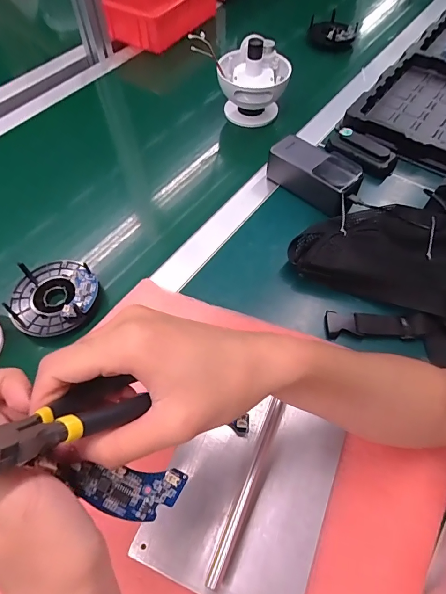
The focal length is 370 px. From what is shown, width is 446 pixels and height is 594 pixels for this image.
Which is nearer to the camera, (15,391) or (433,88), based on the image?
(15,391)

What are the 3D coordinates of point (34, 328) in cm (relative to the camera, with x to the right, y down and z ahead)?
(-21.3, 3.5, 42.2)

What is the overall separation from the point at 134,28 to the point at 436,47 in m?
0.61

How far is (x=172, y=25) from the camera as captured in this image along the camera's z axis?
0.74 m

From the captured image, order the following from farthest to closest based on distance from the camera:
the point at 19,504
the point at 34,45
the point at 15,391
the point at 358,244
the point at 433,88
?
the point at 34,45 → the point at 433,88 → the point at 358,244 → the point at 15,391 → the point at 19,504

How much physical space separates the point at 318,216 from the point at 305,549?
389mm

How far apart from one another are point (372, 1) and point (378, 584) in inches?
54.30

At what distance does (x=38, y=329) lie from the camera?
42.0 centimetres

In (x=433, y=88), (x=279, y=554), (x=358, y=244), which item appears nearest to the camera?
(x=279, y=554)

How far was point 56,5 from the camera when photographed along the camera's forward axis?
41.05 inches

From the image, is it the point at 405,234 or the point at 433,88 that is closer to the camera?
the point at 405,234

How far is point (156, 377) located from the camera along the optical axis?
174mm

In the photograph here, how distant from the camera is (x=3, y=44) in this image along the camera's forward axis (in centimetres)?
120.9

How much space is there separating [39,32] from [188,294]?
1241 millimetres

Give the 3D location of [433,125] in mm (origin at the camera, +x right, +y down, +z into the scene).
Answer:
(358, -293, 636)

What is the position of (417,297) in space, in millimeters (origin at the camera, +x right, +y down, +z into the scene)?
(229, 1, 440)

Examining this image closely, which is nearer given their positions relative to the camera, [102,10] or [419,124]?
[419,124]

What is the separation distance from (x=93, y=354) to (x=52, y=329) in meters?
0.28

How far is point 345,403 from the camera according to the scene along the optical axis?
25.7 centimetres

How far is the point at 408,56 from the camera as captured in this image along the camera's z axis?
72.2 centimetres

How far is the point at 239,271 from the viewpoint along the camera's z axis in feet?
1.59

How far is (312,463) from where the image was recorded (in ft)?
1.11

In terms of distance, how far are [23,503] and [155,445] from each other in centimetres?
5.5
